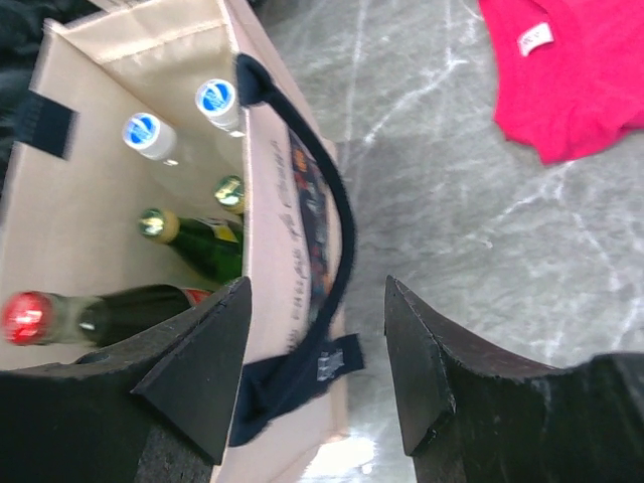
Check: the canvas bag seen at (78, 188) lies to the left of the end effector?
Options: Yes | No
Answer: Yes
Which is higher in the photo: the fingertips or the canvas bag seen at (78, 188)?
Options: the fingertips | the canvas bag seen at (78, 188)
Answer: the canvas bag seen at (78, 188)
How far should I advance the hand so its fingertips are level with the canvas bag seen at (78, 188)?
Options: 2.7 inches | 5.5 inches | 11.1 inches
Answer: 5.5 inches
